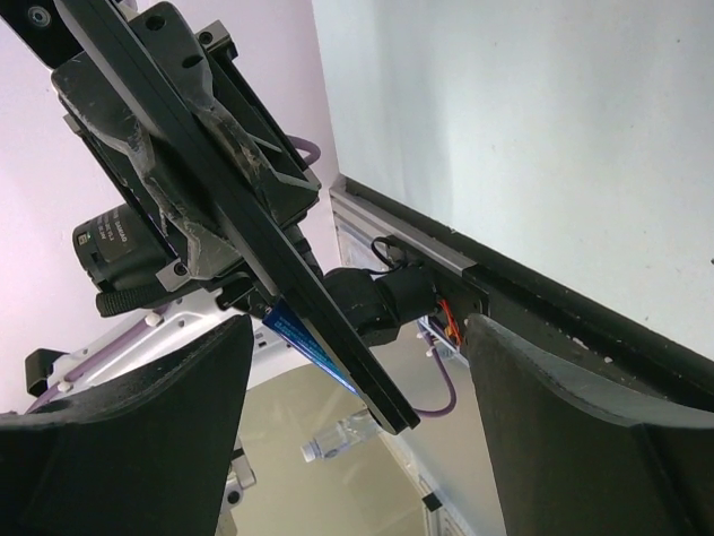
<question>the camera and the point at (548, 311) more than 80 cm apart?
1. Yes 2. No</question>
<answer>2</answer>
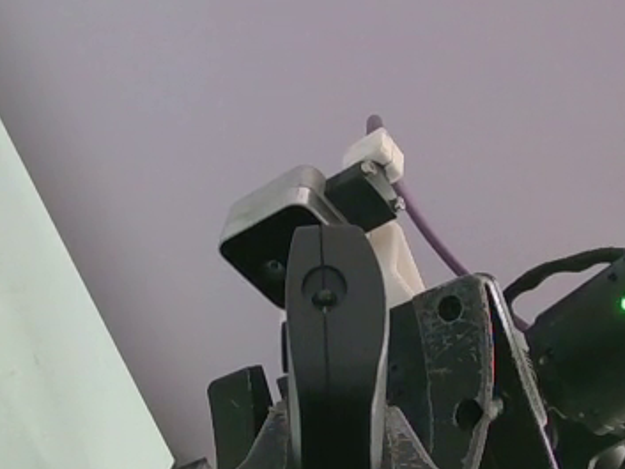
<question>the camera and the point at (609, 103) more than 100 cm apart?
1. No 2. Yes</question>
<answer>1</answer>
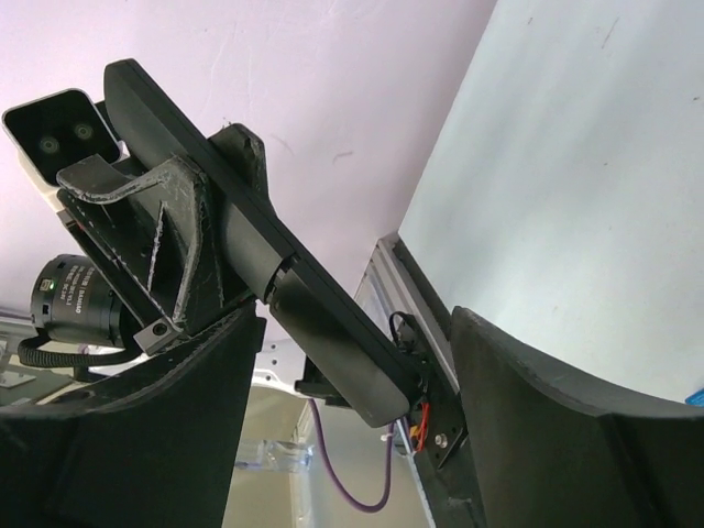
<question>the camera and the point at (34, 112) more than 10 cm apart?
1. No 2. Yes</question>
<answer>2</answer>
